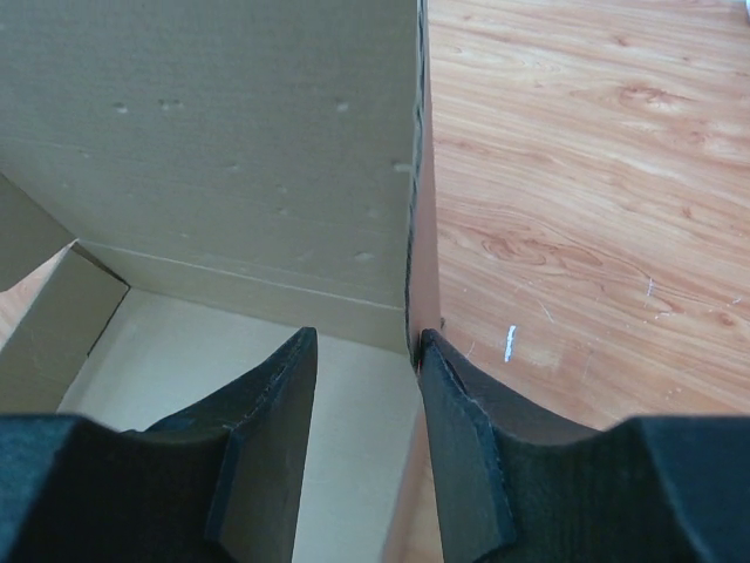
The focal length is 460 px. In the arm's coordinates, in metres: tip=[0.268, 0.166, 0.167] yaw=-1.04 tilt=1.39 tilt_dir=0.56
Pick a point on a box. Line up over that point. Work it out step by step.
Box: pixel (217, 164)
Where the gripper would land: (392, 433)
Offset right in the picture ≈ -0.052 m
Offset up in the picture ≈ 0.066 m
Picture right, in the arm's axes = (cos(yaw), sin(yaw)) = (cos(-1.04), sin(-1.04)) = (0.506, -0.862)
Picture up, in the arm's axes = (-sin(yaw), cos(yaw)) = (0.862, 0.506)
Move = offset right × picture right + offset up × picture up = -0.052 × (0.506, -0.862) + 0.066 × (0.862, 0.506) = (0.031, 0.078) m
Target = tip + move = (0.268, 0.166) + (0.031, 0.078) = (0.299, 0.244) m
Length of the move = √(0.031² + 0.078²) = 0.084 m
Lined up to begin with (within 0.02 m)? 0.084 ≥ 0.02, so no
